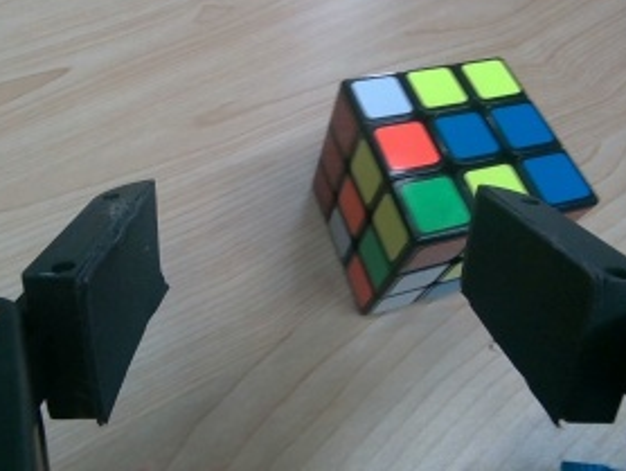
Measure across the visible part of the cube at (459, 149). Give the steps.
Physical size: about 7.5 cm
Opposite edges: (325, 220), (536, 109)
Size in pixels = sqrt((536 - 325)^2 + (220 - 109)^2) = 238 px
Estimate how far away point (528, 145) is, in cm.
13.8
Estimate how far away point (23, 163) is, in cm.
18.7
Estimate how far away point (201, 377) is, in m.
0.15
